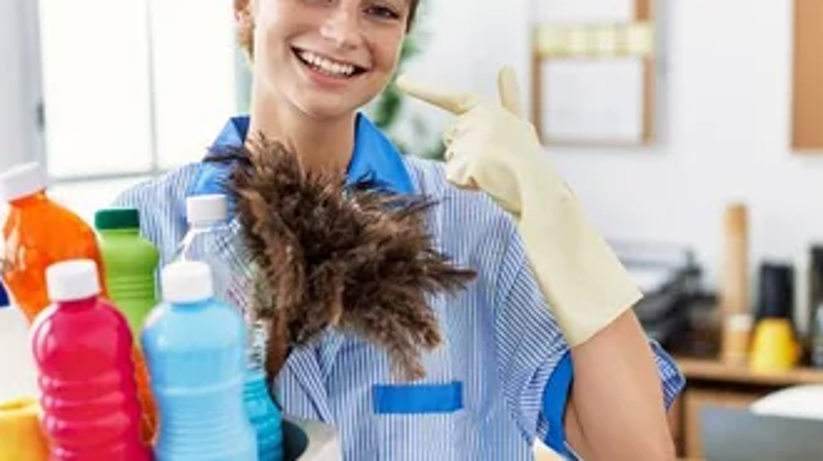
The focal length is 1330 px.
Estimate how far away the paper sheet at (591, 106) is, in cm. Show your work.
Endpoints: (539, 101), (644, 101)
Physical size ≈ 27.8 cm
Size in pixels = 644 - 539 = 105 px
Depth = focal length × physical size / size in pixels = 1330 × 27.8 / 105 = 352.1 cm
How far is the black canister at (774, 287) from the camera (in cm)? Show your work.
Endpoints: (775, 261), (774, 319)
Physical size ≈ 14.1 cm
Size in pixels = √((775 - 774)² + (319 - 261)²) = 58 px
Depth = focal length × physical size / size in pixels = 1330 × 14.1 / 58 = 323.3 cm
